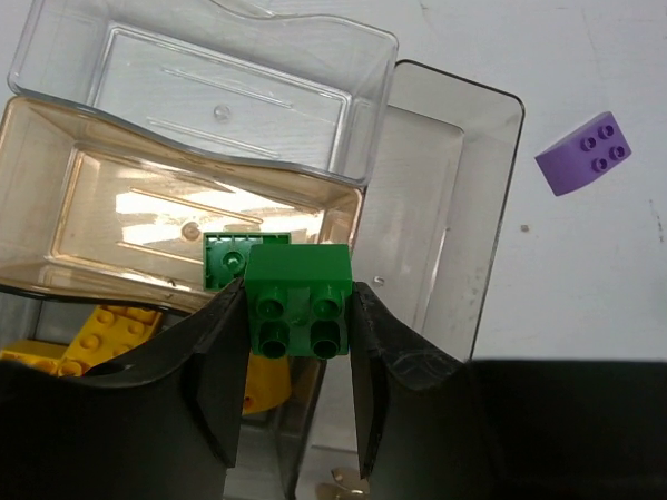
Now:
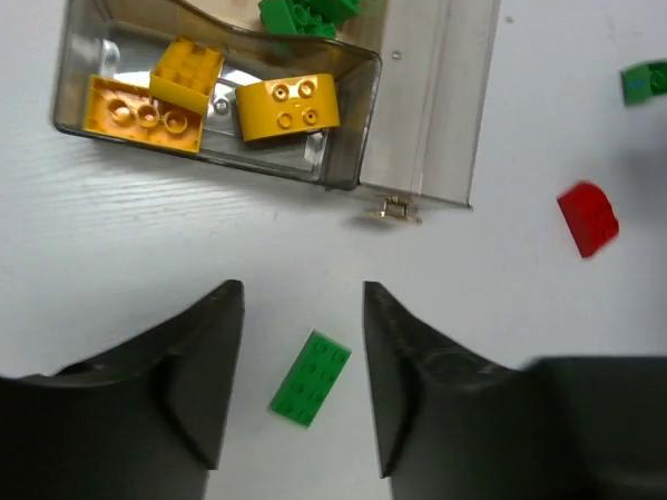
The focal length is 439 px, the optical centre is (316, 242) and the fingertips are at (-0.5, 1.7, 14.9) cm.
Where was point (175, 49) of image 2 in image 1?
[98, 316]
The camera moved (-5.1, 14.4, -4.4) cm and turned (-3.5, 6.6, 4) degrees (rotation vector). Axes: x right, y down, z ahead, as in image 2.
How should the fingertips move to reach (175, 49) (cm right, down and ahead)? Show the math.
Same point in image 1: (98, 316)
Lens distortion: small
With the camera's turn undone = (98, 316) rotated by (3.5, -6.6, -4) degrees = (39, 310)
Shift in y = 310 - 49 = 261 px
Pixels from centre = 310 - 242 = 68 px
Depth = (focal length * move down - pixels from centre * move ahead) / shift = (439 * 14.4 - 68 * (-4.4)) / 261 = (6321.6 - (-299.2)) / 261 = 6620.8 / 261 = 25.4 cm
Right of the camera ~ -8.3 cm
Down from the camera ~ -11.3 cm
From the fingertips = (right, down, depth) - fingertips = (-8.3, -11.3, 25.4) - (-0.5, 1.7, 14.9) = (-7.8, -13.0, 10.5) cm
Between the fingers? no
